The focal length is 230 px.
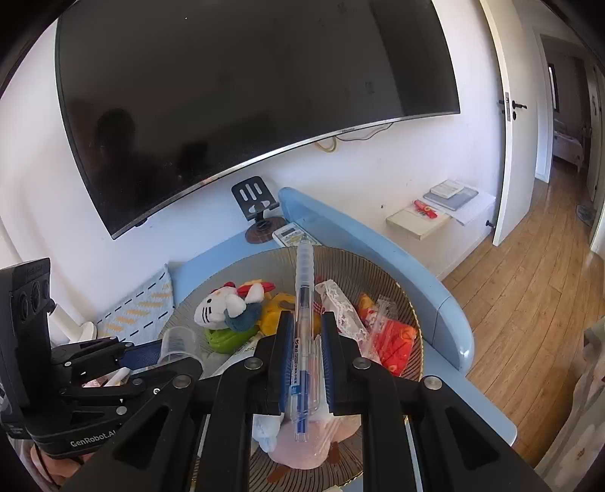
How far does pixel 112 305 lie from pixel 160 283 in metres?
0.179

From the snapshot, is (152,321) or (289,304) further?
(152,321)

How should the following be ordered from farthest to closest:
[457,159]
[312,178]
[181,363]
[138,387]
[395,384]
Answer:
1. [457,159]
2. [312,178]
3. [181,363]
4. [138,387]
5. [395,384]

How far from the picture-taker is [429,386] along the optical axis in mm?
63

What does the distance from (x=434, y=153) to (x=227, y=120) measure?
71.0 centimetres

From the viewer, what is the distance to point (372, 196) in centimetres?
64.5

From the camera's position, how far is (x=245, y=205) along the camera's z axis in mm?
433

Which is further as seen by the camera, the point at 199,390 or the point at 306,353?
the point at 306,353

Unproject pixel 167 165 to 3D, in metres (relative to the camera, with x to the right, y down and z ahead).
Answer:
(-0.219, -0.145, 0.295)

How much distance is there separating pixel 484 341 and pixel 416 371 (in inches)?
41.41

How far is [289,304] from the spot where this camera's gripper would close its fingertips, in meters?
0.109

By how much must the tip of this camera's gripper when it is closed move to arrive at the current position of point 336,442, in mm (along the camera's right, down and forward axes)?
(20, 98, 2)

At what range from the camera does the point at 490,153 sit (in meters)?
0.889

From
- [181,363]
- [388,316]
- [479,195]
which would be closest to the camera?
[181,363]

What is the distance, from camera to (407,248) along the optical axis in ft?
2.794

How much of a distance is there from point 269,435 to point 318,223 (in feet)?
0.958

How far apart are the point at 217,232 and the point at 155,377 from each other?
1.373 feet

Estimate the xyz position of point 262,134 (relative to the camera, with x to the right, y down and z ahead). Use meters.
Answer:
(-0.076, -0.206, 0.344)

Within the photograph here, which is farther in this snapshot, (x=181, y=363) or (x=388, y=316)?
(x=388, y=316)

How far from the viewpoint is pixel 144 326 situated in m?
0.345

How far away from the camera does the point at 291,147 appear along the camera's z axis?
0.377 m

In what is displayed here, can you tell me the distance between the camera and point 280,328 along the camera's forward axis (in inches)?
3.96

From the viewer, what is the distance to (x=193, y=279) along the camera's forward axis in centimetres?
42.2

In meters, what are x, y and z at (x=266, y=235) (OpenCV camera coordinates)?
(-0.083, -0.048, 0.463)

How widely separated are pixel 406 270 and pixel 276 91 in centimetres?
34.4

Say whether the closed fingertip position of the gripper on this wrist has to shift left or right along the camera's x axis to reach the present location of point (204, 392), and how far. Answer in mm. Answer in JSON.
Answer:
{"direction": "left", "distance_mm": 38}

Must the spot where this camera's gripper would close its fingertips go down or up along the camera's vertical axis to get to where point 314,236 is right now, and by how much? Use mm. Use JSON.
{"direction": "up", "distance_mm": 74}
